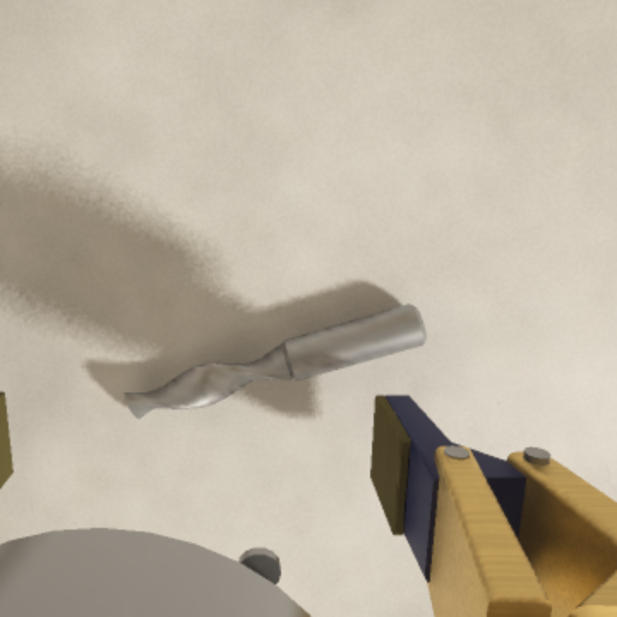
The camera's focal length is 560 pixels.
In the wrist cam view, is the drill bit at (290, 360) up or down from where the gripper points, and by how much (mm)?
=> A correction of 19 mm up.
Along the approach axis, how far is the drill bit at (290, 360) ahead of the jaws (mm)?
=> That'd be 6 mm.
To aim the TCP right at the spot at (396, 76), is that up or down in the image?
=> Up from the camera's view.
